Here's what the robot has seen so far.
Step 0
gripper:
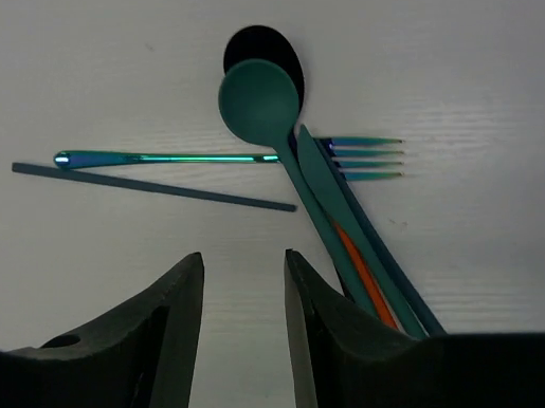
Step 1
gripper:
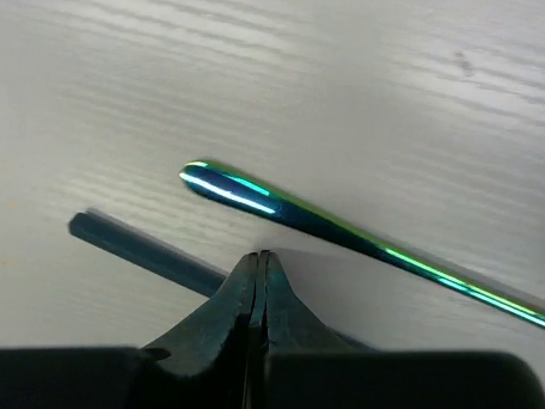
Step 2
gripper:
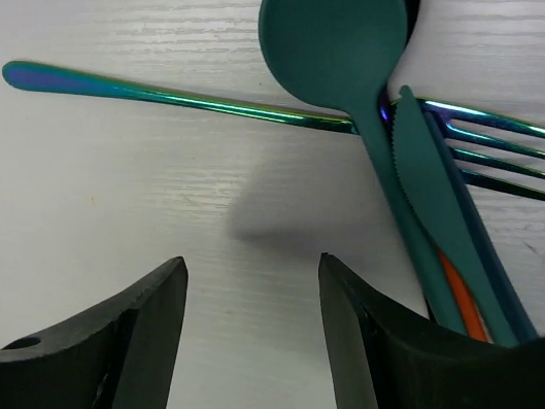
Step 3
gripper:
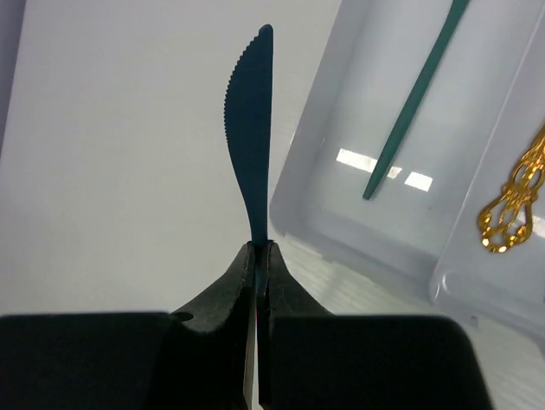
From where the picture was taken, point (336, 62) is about 9.3 inches away.
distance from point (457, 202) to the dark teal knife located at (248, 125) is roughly 5.8 inches
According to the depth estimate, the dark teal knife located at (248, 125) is 4.2 inches from the camera.
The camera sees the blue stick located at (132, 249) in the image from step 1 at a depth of 6.1 inches.
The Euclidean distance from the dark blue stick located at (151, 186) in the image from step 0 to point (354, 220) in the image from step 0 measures 4.7 inches.
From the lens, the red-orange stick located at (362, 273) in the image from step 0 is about 8.7 inches away.
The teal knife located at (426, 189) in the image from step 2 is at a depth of 5.0 inches.
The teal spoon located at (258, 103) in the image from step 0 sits 8.7 inches from the camera.
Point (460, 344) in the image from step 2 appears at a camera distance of 2.8 inches.
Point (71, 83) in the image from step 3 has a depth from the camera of 16.1 inches.
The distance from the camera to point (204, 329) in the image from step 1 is 3.5 inches.
